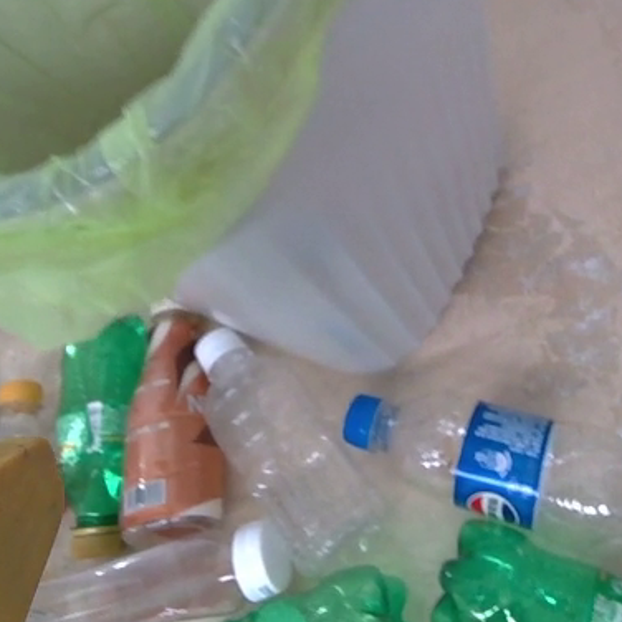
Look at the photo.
[request] Which direction, left or right as seen by the camera, moves the white cap at <262, 561> horizontally farther from the blue-capped bottle at <535, 472>?
[reply] left
[request] Suppose the blue-capped bottle at <535, 472> stays put and the white cap at <262, 561> is blown toward it. Would the white cap at <262, 561> drift to the right in the photo?
[reply] yes
